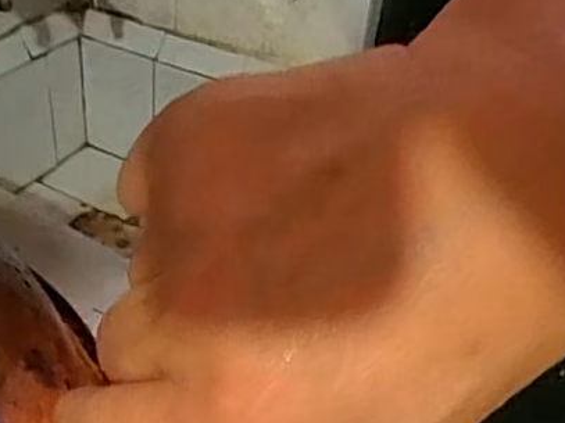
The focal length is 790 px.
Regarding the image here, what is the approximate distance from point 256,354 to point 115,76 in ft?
4.059

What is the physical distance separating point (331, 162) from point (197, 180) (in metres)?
0.026

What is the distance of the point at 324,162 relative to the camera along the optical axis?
152 mm

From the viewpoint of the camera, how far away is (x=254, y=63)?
1186mm

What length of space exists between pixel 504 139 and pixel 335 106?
0.032 metres

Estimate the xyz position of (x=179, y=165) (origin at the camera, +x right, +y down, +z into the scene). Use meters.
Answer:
(-0.021, -0.009, 0.158)

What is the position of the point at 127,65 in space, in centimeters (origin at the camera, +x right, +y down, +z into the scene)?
(-25.9, -23.6, 130.8)

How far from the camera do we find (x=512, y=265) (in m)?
0.145

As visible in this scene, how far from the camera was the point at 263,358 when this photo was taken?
14.2 cm

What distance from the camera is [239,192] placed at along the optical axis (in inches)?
6.00

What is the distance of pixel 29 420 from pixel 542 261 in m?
0.151

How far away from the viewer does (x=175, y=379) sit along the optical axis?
0.507 feet

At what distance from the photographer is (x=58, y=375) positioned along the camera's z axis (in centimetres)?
25.0

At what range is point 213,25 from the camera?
1.223 m

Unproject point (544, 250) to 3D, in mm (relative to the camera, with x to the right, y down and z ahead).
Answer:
(45, 7, 146)

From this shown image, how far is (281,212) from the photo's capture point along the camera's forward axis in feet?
0.491
